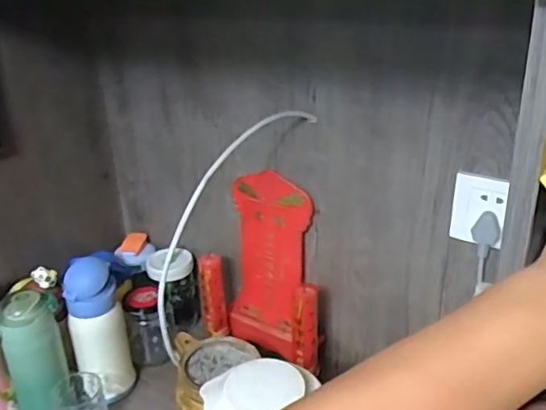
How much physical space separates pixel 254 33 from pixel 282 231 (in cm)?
30.0

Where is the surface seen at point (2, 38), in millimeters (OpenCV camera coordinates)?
(-367, -225, 735)

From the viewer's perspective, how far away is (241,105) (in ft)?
2.613

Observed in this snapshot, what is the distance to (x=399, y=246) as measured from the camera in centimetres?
76.3

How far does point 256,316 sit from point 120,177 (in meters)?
0.360

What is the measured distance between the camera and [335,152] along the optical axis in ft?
2.465

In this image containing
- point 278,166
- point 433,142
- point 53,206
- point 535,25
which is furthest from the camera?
point 53,206

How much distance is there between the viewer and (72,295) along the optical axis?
0.796 metres

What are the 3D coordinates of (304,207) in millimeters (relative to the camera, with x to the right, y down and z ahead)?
(45, 3, 811)

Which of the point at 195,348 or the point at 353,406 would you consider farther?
the point at 195,348

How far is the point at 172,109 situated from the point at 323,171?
0.274 meters

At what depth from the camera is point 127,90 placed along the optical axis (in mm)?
914

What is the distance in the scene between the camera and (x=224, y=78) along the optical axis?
0.793 metres

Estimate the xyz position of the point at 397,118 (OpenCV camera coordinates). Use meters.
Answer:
(0.152, -0.106, 0.678)

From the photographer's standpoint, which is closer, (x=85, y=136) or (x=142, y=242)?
(x=85, y=136)

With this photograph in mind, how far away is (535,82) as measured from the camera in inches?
12.84

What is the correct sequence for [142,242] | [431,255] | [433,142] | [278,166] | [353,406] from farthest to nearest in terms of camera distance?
[142,242] > [278,166] > [431,255] > [433,142] > [353,406]

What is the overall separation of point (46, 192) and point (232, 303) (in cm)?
36.1

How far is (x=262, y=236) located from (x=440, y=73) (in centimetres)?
37.2

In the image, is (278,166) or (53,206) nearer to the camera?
(278,166)

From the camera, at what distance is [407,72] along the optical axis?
64.8 centimetres

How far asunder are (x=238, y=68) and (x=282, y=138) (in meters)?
0.117

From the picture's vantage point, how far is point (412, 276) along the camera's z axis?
76.7cm
